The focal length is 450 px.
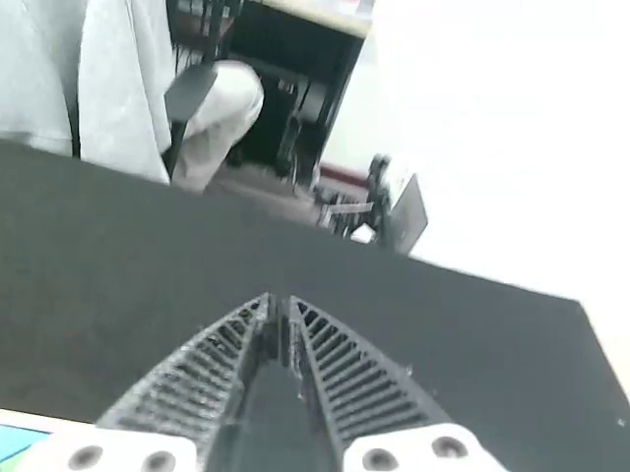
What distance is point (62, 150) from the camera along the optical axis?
0.688 m

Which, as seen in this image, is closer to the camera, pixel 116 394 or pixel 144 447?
pixel 144 447

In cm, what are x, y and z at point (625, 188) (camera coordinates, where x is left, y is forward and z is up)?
(-84.3, 119.4, 10.9)

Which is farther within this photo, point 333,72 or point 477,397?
point 333,72

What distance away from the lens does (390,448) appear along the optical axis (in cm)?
7.3

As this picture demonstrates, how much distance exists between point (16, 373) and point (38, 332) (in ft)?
0.119

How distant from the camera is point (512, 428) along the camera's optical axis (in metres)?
0.406

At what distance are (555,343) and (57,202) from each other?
1.809 ft

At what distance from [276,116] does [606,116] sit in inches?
39.94

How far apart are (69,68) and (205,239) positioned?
1.267 feet

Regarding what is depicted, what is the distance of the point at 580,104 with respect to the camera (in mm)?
1426

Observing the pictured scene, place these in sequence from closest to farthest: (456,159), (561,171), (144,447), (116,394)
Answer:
(144,447), (116,394), (561,171), (456,159)

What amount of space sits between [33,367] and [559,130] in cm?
155.1

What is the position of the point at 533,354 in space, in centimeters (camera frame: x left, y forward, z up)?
(-23.4, 47.0, -13.1)

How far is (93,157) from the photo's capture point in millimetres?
676

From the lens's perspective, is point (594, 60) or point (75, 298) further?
point (594, 60)

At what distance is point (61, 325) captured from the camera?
1.237ft

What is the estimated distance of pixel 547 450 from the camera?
0.398m

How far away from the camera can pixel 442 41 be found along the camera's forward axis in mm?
1594

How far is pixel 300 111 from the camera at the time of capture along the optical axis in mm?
1513

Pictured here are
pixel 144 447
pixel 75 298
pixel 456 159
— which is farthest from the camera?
pixel 456 159

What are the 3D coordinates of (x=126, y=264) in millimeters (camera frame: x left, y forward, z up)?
(177, 435, -34)

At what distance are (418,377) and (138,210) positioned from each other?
1.098ft
